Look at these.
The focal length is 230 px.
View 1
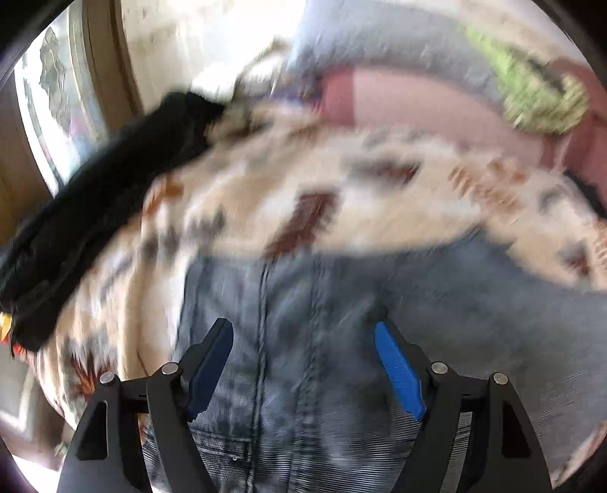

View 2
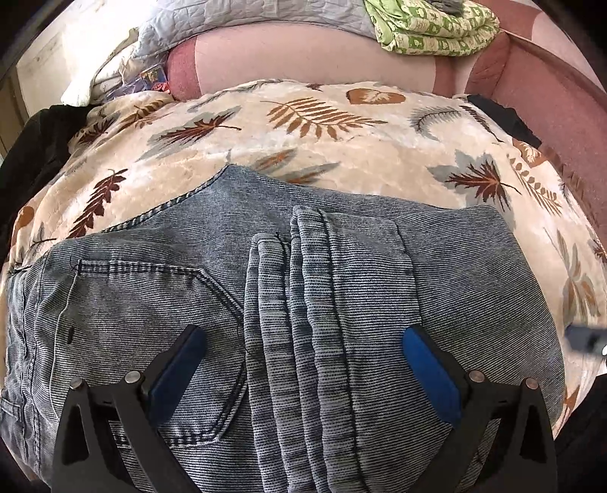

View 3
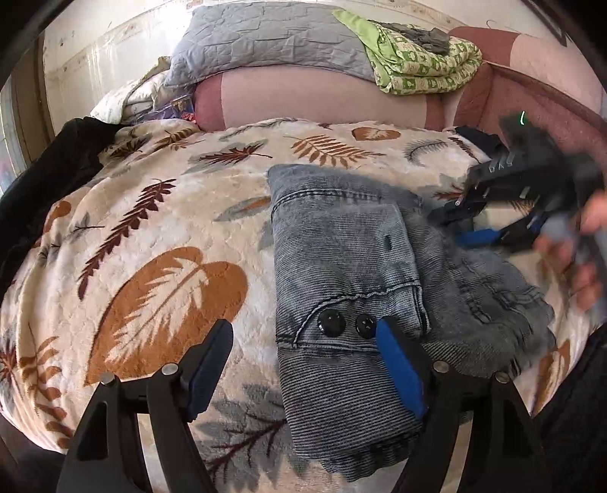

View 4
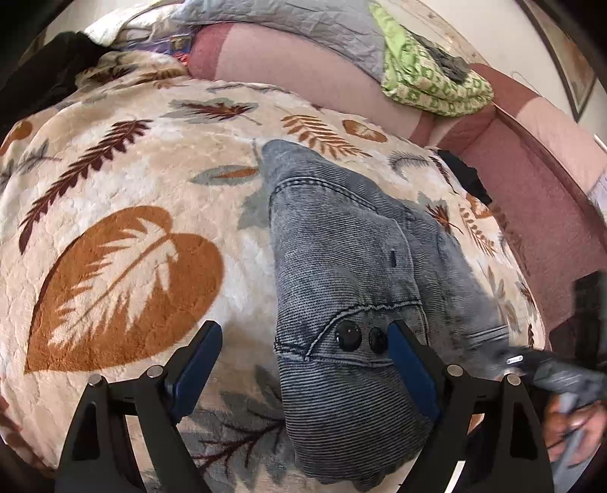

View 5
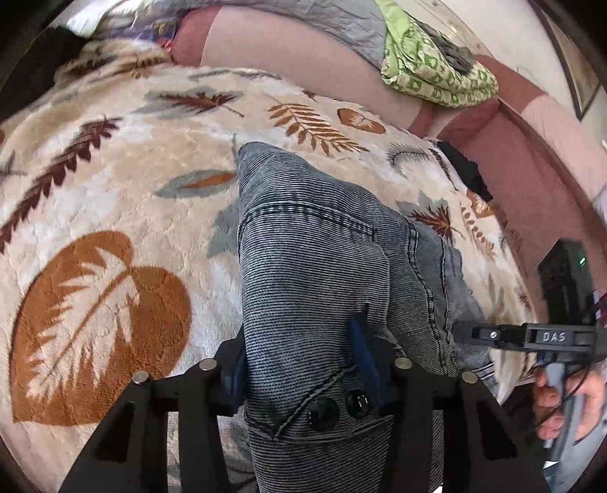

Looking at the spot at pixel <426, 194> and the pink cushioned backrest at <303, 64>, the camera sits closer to the spot at pixel <426, 194>.
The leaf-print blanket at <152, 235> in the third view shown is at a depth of 20.5 cm.
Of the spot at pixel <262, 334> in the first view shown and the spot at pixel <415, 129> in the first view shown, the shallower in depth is the spot at pixel <262, 334> in the first view shown.
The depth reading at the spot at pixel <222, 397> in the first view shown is 11.8 cm.
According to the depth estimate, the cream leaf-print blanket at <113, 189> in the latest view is 12.5 cm from the camera.
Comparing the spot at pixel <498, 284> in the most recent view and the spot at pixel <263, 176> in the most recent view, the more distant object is the spot at pixel <498, 284> in the most recent view.
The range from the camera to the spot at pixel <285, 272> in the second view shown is 11.2 cm.
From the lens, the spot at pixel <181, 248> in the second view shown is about 13.2 cm away.
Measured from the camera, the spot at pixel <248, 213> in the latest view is 11.3 cm away.
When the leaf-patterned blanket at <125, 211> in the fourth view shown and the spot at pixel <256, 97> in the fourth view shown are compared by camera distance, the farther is the spot at pixel <256, 97> in the fourth view shown.
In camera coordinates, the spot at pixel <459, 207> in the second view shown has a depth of 17.4 cm.
